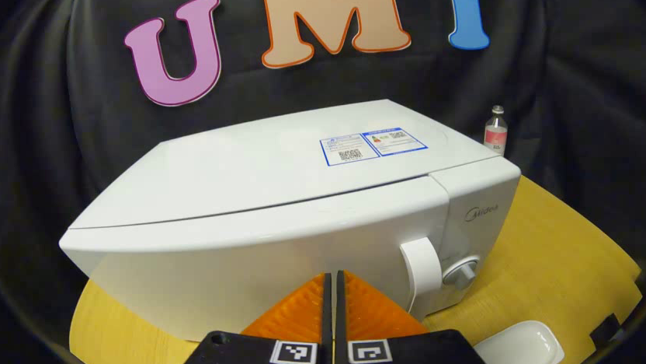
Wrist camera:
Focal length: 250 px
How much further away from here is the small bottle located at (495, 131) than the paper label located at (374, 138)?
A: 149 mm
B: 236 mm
B
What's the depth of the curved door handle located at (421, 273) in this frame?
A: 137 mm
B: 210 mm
A
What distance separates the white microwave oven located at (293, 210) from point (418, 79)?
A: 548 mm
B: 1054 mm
A
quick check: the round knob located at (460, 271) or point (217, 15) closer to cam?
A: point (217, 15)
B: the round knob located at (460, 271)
B
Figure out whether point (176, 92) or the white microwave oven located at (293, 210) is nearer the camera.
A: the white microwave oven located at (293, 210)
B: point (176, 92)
A
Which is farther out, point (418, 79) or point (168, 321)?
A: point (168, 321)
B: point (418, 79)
B
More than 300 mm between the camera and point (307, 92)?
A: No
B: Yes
B
